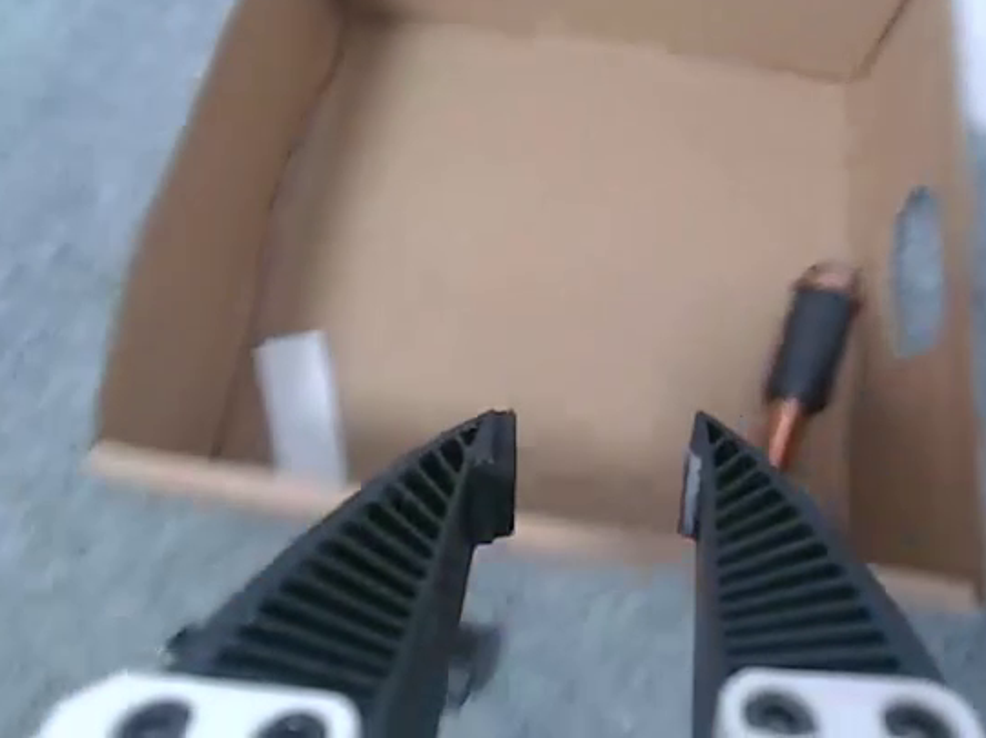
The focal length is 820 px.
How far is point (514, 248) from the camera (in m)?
0.259
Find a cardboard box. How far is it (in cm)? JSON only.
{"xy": [531, 135], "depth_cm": 27.4}
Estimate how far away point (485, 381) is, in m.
0.244
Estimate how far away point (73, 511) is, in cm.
22.5
